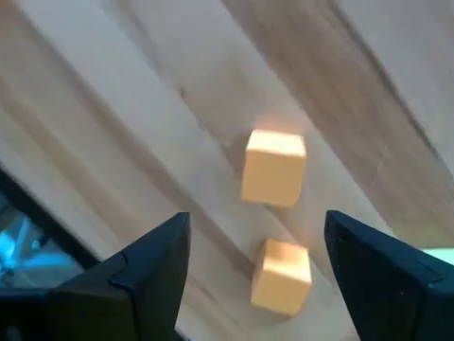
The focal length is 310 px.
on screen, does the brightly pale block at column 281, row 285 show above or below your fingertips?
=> In the frame, the brightly pale block at column 281, row 285 is below the fingertips.
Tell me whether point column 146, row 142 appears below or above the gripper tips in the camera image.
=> In the camera image, point column 146, row 142 is above the gripper tips.
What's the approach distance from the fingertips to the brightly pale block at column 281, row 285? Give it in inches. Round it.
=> 2 inches from the fingertips.
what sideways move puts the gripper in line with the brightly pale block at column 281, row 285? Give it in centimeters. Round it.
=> Just about 2 centimeters to the right.
